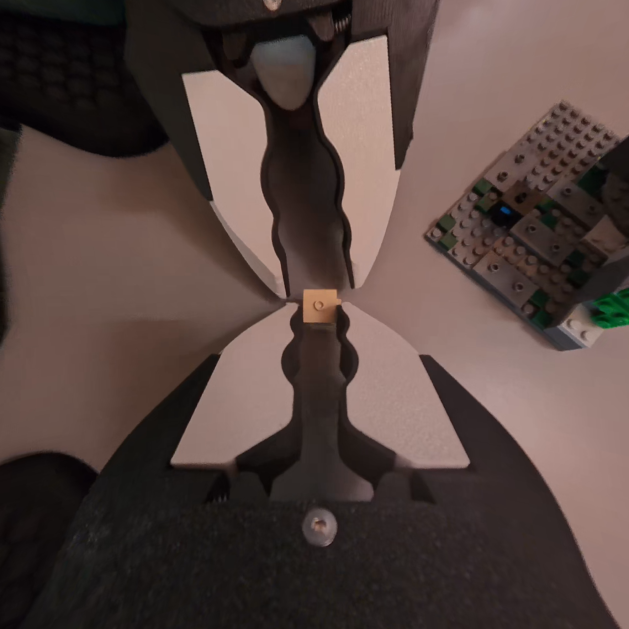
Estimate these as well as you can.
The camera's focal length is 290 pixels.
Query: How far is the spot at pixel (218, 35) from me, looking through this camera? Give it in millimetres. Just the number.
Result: 105
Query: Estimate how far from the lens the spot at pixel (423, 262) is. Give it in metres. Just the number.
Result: 0.168
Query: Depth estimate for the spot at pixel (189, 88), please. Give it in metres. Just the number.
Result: 0.105
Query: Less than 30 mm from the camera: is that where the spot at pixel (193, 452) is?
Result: nope
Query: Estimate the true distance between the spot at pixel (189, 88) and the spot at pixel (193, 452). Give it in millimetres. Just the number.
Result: 118
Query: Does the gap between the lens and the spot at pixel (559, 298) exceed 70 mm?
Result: yep
